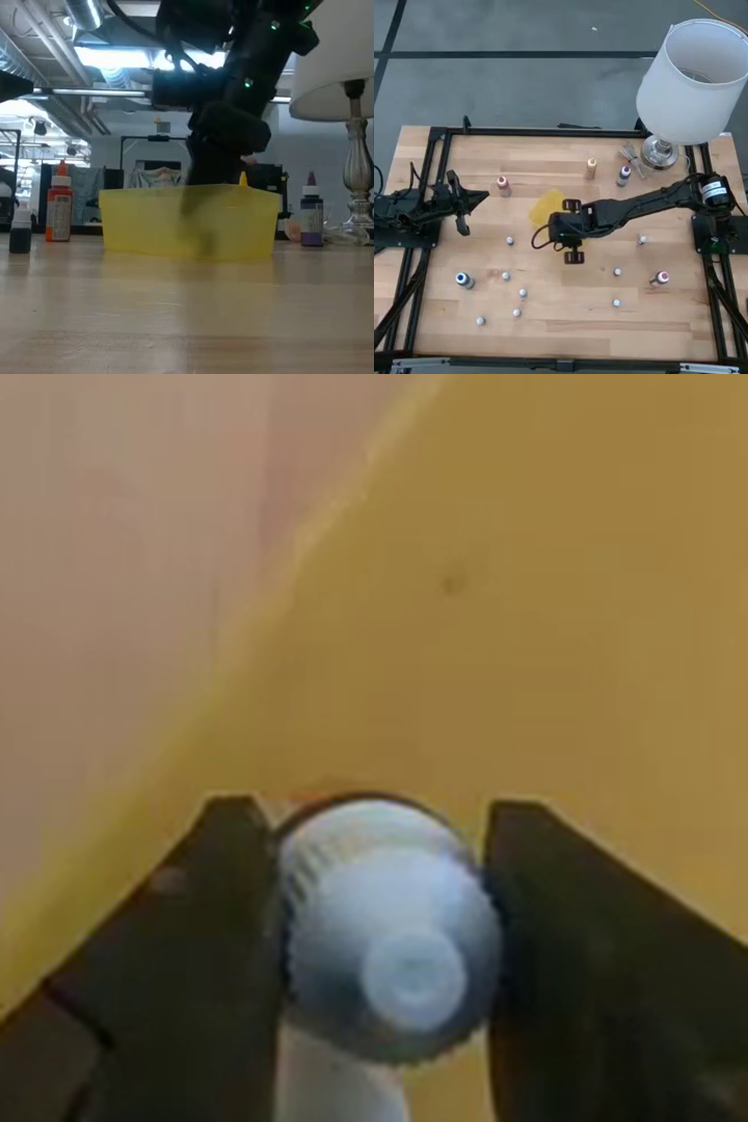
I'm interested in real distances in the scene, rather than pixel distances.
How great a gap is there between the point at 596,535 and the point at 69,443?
55mm

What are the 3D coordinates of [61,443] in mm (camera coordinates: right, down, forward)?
(-31, -30, 140)

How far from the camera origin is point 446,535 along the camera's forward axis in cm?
15.0

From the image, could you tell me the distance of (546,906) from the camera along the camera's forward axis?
9.0cm

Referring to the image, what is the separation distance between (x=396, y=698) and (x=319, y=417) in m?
0.029

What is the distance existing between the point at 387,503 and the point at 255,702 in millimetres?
24

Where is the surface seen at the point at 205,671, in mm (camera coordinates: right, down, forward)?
(-17, -8, 145)

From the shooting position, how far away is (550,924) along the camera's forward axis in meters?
0.087

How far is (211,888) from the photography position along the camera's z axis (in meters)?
0.089

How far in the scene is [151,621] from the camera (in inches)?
5.63

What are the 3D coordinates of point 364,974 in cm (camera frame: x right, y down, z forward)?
(-0.1, 1.4, 9.1)

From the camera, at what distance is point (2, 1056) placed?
0.223ft

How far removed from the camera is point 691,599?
157mm

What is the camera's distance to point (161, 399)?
0.468ft

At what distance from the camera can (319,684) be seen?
147 mm
